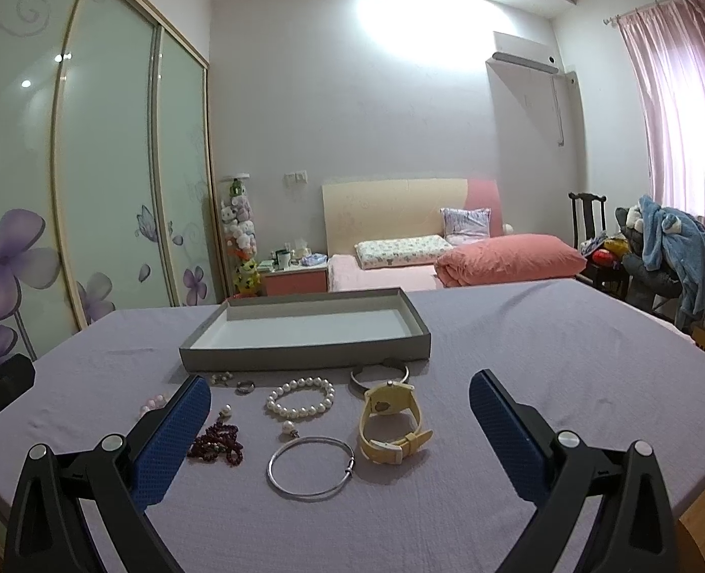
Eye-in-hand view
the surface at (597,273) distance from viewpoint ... 6 ft.
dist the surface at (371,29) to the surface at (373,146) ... 4 ft.
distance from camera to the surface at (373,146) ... 8 ft.
